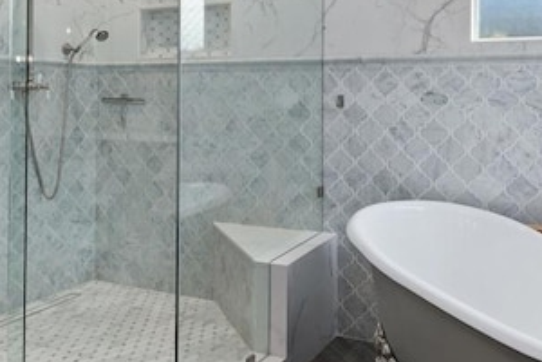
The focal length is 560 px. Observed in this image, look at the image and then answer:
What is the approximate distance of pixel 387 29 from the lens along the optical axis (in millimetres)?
2733

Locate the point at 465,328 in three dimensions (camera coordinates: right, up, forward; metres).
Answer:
(0.53, -0.39, 1.60)

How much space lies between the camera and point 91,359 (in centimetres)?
231

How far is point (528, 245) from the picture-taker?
2.25 m

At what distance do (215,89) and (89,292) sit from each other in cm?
99

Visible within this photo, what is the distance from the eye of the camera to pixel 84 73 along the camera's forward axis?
2204 millimetres

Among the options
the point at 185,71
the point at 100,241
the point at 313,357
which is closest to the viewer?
the point at 185,71

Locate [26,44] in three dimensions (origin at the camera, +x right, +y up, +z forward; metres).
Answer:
(-0.97, 0.55, 2.20)

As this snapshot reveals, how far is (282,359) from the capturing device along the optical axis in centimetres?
244

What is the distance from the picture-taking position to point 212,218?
2122 millimetres

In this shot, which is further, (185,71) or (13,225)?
(13,225)

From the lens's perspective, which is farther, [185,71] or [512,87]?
[512,87]

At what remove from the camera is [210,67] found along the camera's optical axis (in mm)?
2045

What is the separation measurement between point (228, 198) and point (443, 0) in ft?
4.65

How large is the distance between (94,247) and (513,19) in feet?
7.00

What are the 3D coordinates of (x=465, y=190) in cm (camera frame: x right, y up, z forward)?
(92, -4, 269)

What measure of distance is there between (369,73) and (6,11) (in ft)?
5.81

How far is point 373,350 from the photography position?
2.86 meters

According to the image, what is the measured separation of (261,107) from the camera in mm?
2435

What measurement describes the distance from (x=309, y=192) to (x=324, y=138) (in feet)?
0.97

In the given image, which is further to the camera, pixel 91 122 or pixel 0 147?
pixel 0 147

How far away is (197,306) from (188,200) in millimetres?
374

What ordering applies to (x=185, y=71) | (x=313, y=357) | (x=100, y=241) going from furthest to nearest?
(x=313, y=357) > (x=100, y=241) > (x=185, y=71)
